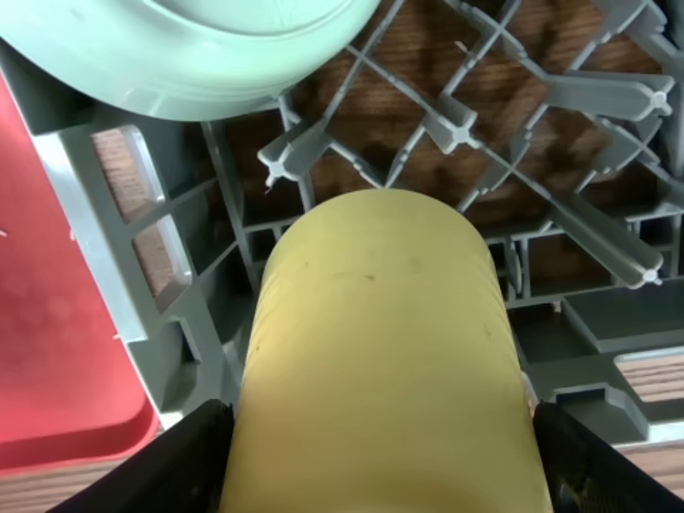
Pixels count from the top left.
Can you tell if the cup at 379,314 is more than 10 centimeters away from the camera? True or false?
false

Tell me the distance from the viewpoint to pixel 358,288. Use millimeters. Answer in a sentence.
Pixel 358,288 has a depth from the camera of 90 millimeters.

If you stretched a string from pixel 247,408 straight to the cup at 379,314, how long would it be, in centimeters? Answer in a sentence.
A string stretched from pixel 247,408 to the cup at 379,314 would measure 3.0 centimeters.

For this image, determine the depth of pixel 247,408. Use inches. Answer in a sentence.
The camera sees pixel 247,408 at a depth of 3.4 inches.

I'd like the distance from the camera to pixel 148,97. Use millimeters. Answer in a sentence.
The camera sees pixel 148,97 at a depth of 121 millimeters.

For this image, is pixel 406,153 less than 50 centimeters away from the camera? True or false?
true

